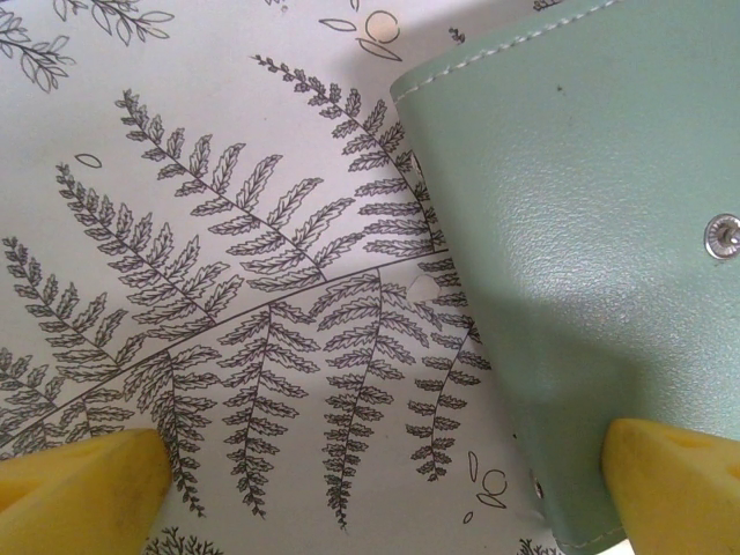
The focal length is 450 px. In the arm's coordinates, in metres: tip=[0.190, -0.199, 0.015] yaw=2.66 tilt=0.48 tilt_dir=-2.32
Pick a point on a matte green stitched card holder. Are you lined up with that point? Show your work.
Matte green stitched card holder: pixel (574, 133)
Spot straight below the gripper: (379, 434)
Offset right in the picture ≈ 0.035 m
Offset up in the picture ≈ 0.060 m
Picture right, in the arm's axes = (cos(yaw), sin(yaw)) = (cos(2.66), sin(2.66)) = (-0.886, 0.463)
Picture up, in the arm's axes = (-sin(yaw), cos(yaw)) = (-0.463, -0.886)
Move = offset right × picture right + offset up × picture up = 0.035 × (-0.886, 0.463) + 0.060 × (-0.463, -0.886) = (-0.059, -0.037) m
Goal = tip + move = (0.190, -0.199) + (-0.059, -0.037) = (0.131, -0.236) m
Distance to move = √((-0.059)² + (-0.037)²) = 0.070 m
Lined up (within 0.02 m)? 0.070 ≥ 0.02, so no
